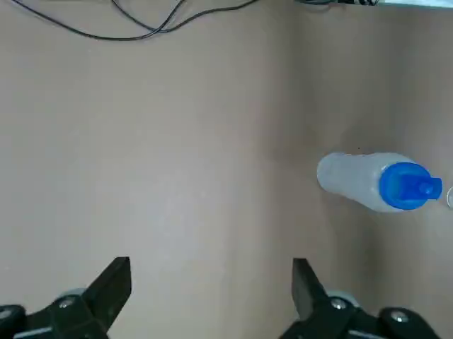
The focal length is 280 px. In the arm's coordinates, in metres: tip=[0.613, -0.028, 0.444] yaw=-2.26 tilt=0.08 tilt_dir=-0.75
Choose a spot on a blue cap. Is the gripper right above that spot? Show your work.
Blue cap: pixel (408, 186)
Spot straight below the gripper: (226, 186)
Offset right in the picture ≈ 0.233 m
Offset up in the picture ≈ 0.024 m
Picture right, in the arm's axes = (cos(yaw), sin(yaw)) = (cos(-2.26), sin(-2.26)) = (-0.636, -0.772)
Picture up, in the arm's axes = (-sin(yaw), cos(yaw)) = (0.772, -0.636)
Move = offset right × picture right + offset up × picture up = 0.233 × (-0.636, -0.772) + 0.024 × (0.772, -0.636) = (-0.130, -0.195) m
Target = tip + move = (0.613, -0.028) + (-0.130, -0.195) = (0.483, -0.223) m
Length of the move = √((-0.130)² + (-0.195)²) = 0.234 m
Lined up (within 0.02 m)? 0.234 ≥ 0.02, so no
